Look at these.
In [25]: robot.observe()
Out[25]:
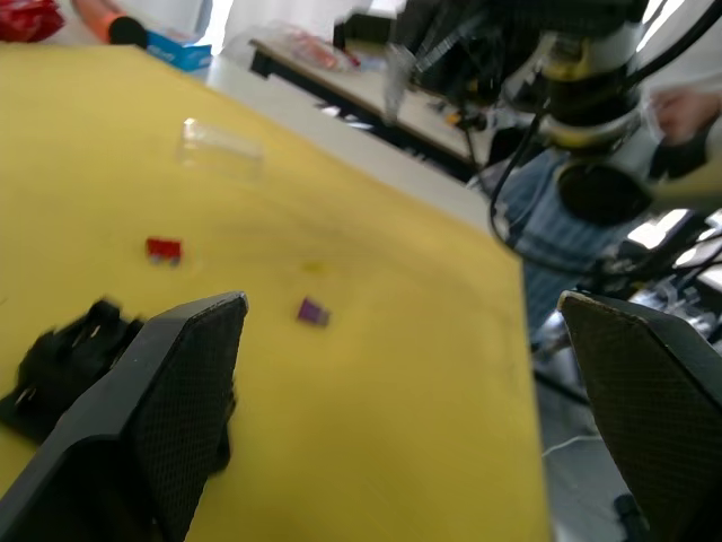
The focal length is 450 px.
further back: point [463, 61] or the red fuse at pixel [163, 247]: red fuse at pixel [163, 247]
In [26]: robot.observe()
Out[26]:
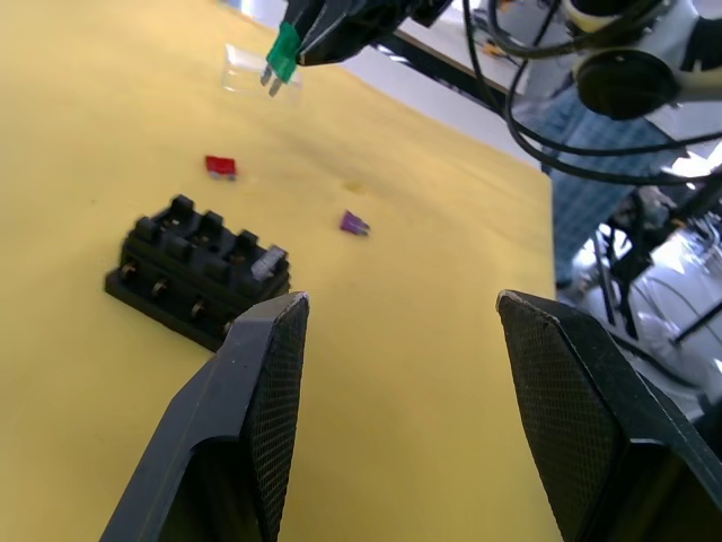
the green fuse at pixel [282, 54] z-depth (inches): 5.7
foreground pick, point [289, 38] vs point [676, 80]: point [289, 38]
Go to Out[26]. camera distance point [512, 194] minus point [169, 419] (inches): 15.2
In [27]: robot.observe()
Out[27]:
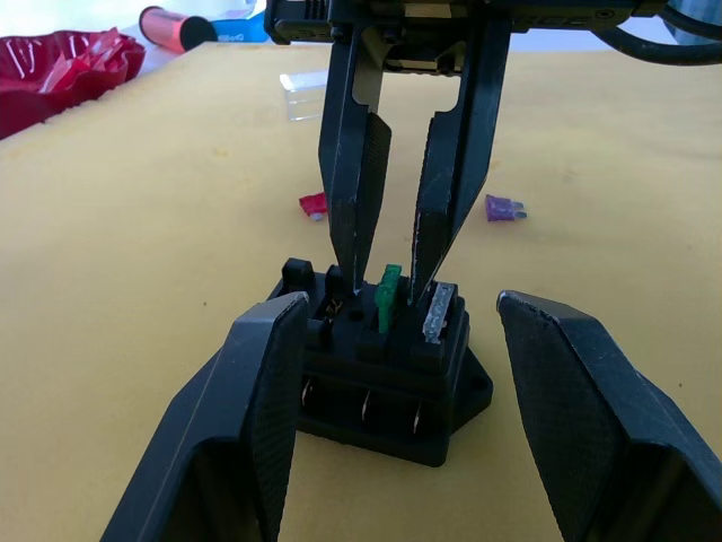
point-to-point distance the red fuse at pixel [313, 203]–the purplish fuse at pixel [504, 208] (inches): 3.8
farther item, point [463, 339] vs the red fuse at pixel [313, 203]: red fuse at pixel [313, 203]
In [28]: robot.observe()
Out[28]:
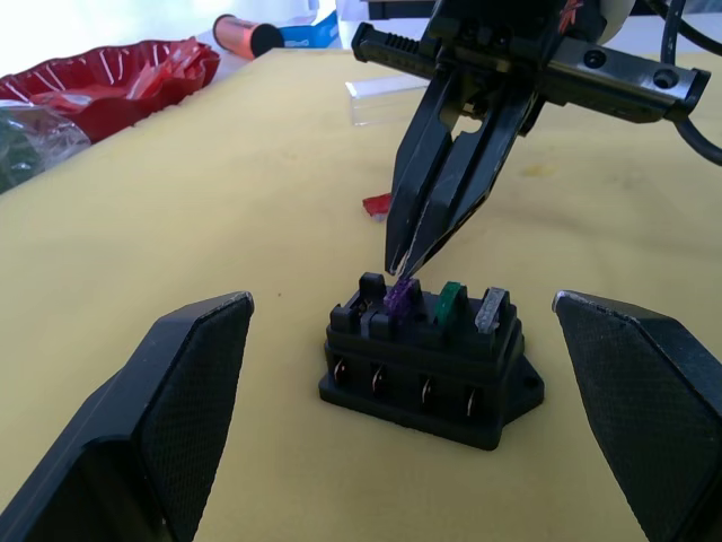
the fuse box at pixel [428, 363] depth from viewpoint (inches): 5.5
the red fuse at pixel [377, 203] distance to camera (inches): 10.0
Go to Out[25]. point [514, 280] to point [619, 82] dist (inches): 8.2
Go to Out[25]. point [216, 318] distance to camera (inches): 3.3
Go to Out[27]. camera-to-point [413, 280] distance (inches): 5.1
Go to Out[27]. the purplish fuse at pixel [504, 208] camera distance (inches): 8.7
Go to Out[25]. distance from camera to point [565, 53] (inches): 10.8
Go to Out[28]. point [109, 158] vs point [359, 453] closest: point [359, 453]
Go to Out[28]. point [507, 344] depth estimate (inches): 5.6
